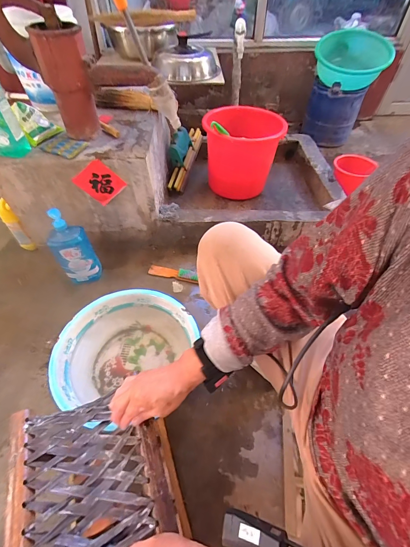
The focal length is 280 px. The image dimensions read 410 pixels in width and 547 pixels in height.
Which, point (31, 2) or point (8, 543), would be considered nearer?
point (8, 543)

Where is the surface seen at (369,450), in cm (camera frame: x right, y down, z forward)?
(13.7, 14.7, 23.1)

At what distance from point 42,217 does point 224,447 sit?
0.945 m

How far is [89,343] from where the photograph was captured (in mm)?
776

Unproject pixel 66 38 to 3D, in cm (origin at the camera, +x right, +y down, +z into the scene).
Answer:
(-35.3, -59.5, 70.2)

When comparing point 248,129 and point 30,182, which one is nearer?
point 30,182

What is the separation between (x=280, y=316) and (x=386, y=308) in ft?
0.553

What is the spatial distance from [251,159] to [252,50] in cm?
109.6

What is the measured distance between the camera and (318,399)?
0.371 meters

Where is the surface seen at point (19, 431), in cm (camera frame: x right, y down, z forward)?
(-30.0, 25.5, 44.8)

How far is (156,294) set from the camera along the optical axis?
2.698 feet

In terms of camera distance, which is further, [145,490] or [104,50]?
[104,50]

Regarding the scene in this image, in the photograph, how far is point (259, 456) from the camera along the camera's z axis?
2.135 ft

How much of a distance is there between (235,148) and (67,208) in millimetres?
666

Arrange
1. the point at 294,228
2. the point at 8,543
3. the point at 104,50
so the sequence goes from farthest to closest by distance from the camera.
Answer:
the point at 104,50 → the point at 294,228 → the point at 8,543

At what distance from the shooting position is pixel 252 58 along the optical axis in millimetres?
1749

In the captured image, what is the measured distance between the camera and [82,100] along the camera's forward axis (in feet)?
2.703

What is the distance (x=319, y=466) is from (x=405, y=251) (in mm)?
274

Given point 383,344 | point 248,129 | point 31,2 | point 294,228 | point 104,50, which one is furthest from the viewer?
point 104,50

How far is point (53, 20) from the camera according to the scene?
0.716 metres

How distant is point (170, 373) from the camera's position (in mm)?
434

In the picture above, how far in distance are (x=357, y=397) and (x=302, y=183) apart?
129.1cm

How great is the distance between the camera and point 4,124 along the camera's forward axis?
0.762 meters
